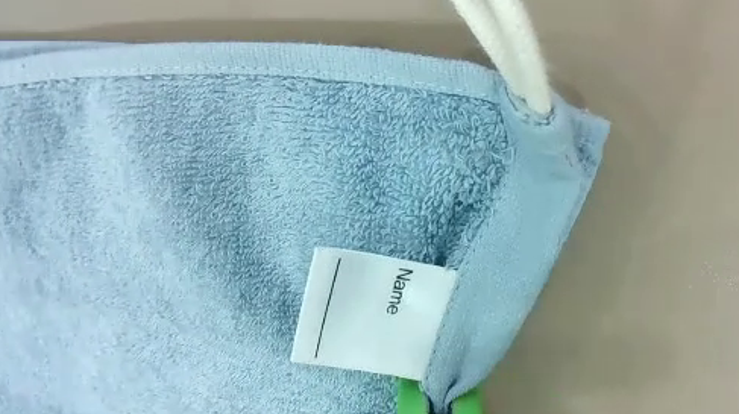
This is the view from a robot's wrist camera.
Prompt: Would a 0.02m slot accommodate the small white label @ column 374, row 310 widthwise?
Response: No.

Prompt: How far from the camera would you say the small white label @ column 374, row 310 is? (in meters)
Response: 0.141m.

